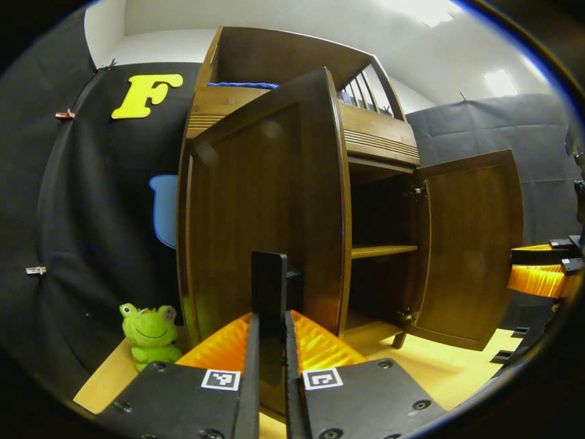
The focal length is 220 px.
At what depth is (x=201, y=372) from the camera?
0.060 metres

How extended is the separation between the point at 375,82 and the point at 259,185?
1657 mm

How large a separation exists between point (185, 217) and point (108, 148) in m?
0.675

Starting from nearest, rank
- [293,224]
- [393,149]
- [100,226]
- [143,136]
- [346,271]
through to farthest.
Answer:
[346,271] < [293,224] < [393,149] < [100,226] < [143,136]

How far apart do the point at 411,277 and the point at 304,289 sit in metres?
0.512

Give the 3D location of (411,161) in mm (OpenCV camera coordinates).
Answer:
(320, -168, 487)

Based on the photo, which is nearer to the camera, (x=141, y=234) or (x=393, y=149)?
(x=393, y=149)

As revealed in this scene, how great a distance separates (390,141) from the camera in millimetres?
471

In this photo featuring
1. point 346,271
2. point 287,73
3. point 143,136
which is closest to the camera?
point 346,271

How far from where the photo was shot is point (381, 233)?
645 millimetres

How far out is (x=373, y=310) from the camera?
2.109 ft

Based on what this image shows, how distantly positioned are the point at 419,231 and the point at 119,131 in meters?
1.130

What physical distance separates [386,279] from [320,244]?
0.578m

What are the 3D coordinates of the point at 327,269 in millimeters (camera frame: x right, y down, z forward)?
(25, 39, 144)

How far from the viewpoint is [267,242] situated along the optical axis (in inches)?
7.13

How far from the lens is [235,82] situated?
2.513 ft

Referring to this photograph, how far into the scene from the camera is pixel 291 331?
107mm

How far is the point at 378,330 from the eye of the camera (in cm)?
52.3

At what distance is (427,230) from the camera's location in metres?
0.481

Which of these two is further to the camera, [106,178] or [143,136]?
[143,136]

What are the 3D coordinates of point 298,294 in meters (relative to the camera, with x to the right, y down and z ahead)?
(0.006, 0.064, 0.152)

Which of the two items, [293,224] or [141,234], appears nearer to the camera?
[293,224]

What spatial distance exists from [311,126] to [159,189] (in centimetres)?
72.5
